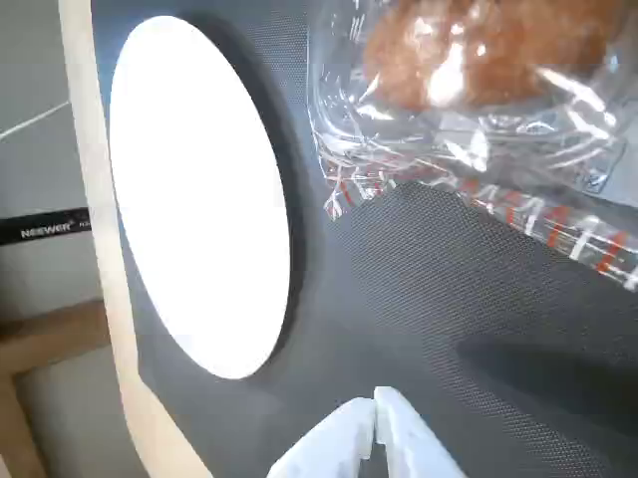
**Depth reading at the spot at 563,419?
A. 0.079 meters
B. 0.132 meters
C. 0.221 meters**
B

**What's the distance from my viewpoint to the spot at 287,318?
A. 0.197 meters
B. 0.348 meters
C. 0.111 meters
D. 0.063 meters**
A

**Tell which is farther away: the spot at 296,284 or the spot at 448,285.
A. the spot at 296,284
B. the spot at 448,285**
A

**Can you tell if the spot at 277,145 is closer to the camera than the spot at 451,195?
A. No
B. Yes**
A

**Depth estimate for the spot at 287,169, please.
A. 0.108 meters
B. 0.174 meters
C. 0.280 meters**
B

